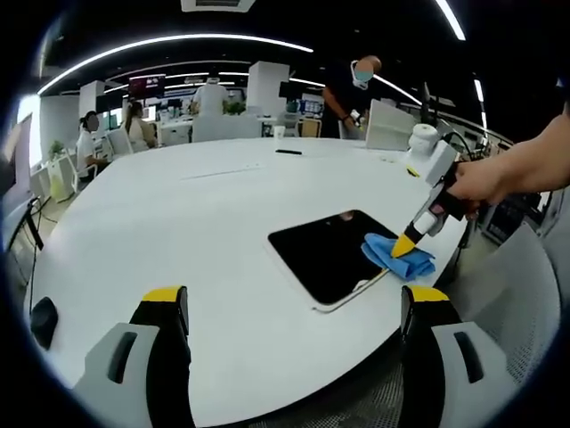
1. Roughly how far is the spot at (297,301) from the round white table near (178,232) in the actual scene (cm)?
25.5 centimetres.
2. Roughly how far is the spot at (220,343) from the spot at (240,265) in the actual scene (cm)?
12.7 centimetres.
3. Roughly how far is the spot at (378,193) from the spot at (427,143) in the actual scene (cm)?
38.9 centimetres.
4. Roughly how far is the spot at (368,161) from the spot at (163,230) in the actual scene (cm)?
96.6 centimetres.
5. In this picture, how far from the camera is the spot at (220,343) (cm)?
16.0 centimetres.
